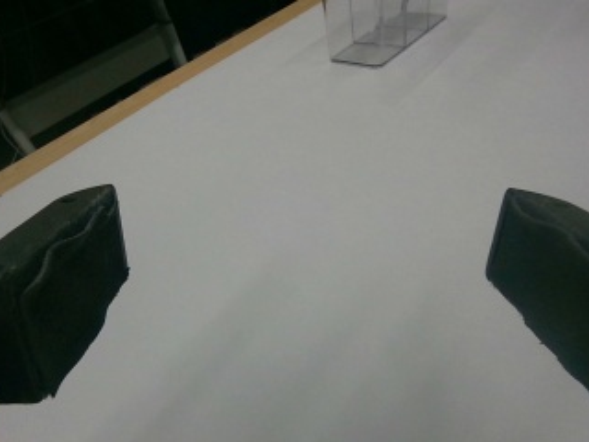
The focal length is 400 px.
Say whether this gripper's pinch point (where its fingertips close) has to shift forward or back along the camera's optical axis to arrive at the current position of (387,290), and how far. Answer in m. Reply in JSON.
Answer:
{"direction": "forward", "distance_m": 0.076}

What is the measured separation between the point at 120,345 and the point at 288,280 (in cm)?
8.9

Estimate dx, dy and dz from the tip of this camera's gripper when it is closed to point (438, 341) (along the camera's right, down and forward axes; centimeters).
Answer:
(5.4, 4.7, 5.4)

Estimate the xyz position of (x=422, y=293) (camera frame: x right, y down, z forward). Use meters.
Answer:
(0.058, 0.033, 0.184)

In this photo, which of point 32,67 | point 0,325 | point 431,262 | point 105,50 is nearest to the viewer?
point 0,325

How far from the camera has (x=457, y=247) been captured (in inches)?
7.86

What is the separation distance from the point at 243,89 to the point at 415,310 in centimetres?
29.0

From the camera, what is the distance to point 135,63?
1.707 m

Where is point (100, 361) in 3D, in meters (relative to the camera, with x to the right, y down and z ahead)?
(-0.094, 0.068, 0.187)

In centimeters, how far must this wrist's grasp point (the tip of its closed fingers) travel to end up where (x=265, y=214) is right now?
13.5

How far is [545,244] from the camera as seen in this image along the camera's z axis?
0.078m

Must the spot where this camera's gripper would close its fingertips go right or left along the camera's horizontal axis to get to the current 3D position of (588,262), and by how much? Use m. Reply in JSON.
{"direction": "right", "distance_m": 0.045}

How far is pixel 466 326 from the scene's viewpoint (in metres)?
0.168

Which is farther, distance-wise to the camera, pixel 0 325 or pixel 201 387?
pixel 201 387

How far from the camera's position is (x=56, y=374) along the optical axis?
2.69 inches

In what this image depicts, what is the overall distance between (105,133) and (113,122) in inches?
1.70

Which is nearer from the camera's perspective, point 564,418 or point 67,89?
point 564,418

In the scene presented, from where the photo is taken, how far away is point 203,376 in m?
0.172

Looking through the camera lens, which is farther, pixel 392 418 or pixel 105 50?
pixel 105 50

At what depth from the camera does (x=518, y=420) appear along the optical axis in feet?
0.458

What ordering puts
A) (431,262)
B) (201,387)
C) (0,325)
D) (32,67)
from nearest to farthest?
(0,325) → (201,387) → (431,262) → (32,67)

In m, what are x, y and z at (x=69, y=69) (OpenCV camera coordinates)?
(-0.911, -0.613, 1.567)

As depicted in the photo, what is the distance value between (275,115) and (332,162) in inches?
3.66

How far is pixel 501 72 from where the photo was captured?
0.316m

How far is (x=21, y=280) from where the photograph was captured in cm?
6.1

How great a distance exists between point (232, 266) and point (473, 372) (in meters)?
0.125

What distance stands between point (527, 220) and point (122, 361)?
178 mm
